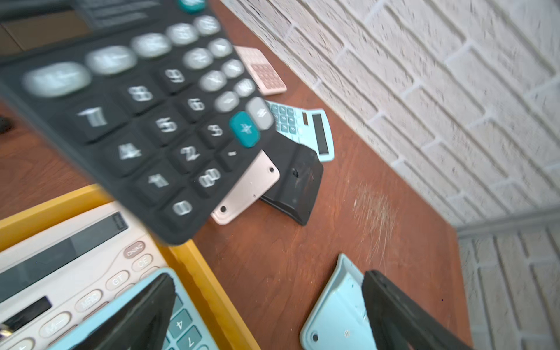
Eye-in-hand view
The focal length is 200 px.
<question>How far in front of the end effector tip, along its axis, is the blue calculator at (304,125)?
A: 0.355 metres
B: 0.177 metres</question>
<answer>A</answer>
<question>With a tolerance of 0.03 metres, is the gripper pointed at the blue calculator at (304,125)?
A: No
B: Yes</question>
<answer>A</answer>
